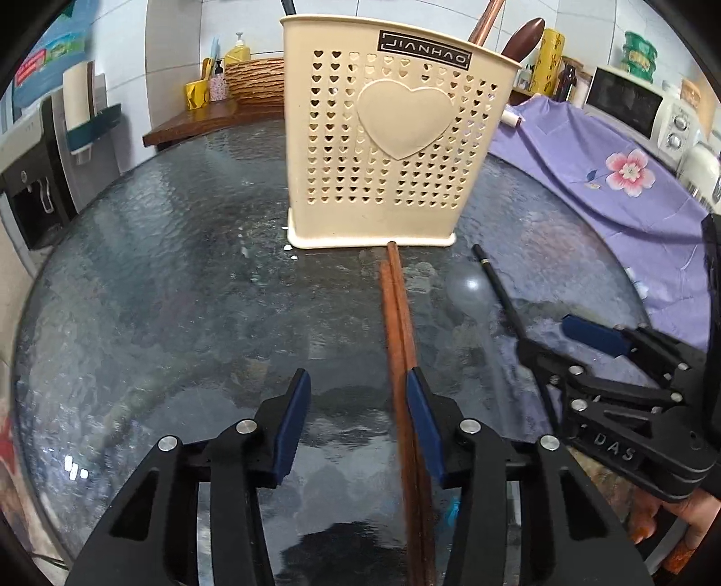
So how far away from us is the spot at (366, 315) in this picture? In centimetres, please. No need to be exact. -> That's 16 cm.
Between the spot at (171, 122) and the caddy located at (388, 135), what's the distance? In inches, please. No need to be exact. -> Around 31 in, point to point.
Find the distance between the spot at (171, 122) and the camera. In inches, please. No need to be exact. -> 21 in.
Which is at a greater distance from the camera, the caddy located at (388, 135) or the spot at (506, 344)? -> My answer is the spot at (506, 344).
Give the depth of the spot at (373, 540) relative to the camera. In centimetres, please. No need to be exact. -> Roughly 8 cm from the viewpoint.
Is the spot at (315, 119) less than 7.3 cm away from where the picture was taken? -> No.
